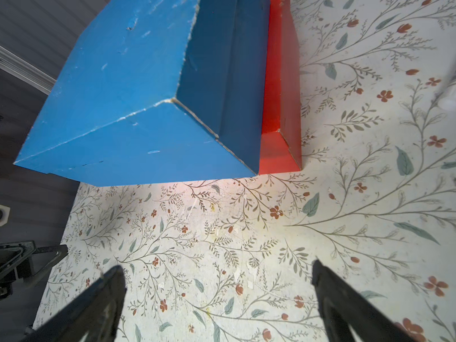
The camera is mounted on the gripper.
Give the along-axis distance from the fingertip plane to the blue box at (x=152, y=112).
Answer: ~53 mm
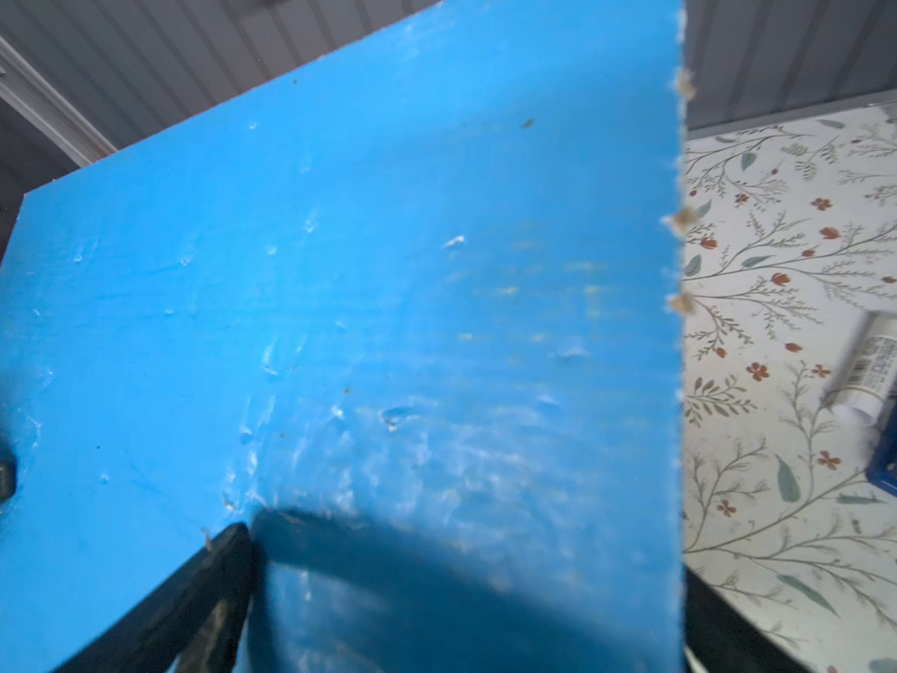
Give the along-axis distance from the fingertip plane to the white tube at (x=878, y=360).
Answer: ~205 mm
